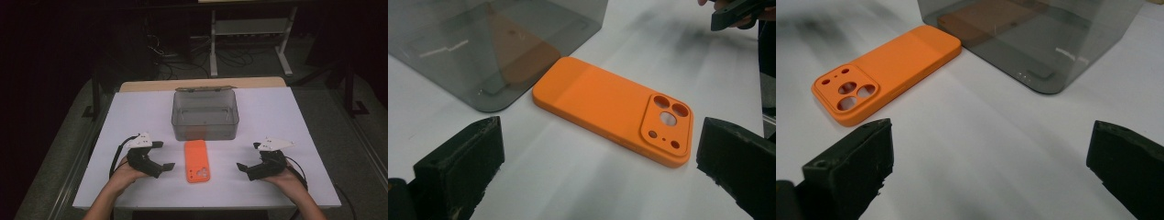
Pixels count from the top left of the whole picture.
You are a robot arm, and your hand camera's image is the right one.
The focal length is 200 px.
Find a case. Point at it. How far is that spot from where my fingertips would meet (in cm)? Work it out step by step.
Where the fingertips would meet: at (985, 121), depth ≈ 11.2 cm
Case: at (889, 69), depth ≈ 20.3 cm
Forward = object depth − fingertip depth = 20.3 − 11.2 = 9.1 cm
Right of the fingertips ≈ -9.1 cm
Down from the fingertips ≈ -4.8 cm
Total distance = √(forward² + right² + down²) = √(9.1² + (-9.1)² + (-4.8)²) = 13.7 cm
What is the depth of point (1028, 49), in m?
0.168
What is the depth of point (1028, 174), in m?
0.140
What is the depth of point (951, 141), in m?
0.160
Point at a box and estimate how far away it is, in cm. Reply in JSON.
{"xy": [1036, 38], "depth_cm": 15.6}
